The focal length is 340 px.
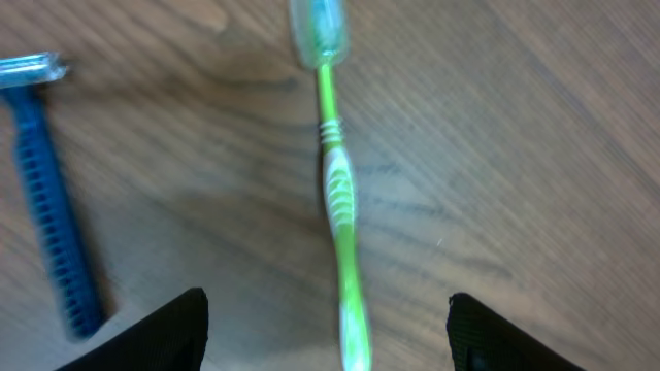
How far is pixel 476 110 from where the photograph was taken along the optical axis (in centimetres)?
16.7

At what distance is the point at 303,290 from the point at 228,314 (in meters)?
0.037

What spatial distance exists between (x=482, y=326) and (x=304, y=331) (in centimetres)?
10.7

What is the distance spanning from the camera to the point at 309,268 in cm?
16.1

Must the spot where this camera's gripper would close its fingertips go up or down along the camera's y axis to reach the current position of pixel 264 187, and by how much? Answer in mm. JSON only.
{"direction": "up", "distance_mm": 34}

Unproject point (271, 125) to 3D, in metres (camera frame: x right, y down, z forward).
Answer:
(-0.027, -0.028, 0.153)

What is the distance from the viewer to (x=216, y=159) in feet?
0.496

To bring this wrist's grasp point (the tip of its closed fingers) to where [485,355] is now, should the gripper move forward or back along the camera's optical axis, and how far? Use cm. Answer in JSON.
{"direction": "back", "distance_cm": 2.0}

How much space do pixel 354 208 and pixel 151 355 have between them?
0.347 feet

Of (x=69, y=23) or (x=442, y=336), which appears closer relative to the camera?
(x=69, y=23)

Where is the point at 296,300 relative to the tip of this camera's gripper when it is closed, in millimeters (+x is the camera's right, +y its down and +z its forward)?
(-16, 21, 67)

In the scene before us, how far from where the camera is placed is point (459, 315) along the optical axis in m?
0.088

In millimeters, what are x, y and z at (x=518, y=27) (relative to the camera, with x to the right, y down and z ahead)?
(93, -80, 166)

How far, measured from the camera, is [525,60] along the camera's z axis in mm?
168

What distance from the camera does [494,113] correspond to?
0.551 feet

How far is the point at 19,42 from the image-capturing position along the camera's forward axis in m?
0.137

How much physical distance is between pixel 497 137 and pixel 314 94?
0.095m

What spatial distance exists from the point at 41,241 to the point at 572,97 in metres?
0.263

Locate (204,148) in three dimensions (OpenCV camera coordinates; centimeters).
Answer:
(-5.7, -1.7, 15.0)

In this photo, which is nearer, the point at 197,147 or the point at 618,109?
the point at 197,147

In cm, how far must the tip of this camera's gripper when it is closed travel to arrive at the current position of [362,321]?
7.4

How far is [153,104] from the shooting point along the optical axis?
0.478 ft

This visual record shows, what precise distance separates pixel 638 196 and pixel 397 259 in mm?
142

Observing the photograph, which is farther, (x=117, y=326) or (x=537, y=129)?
(x=537, y=129)

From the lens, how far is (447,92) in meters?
0.164
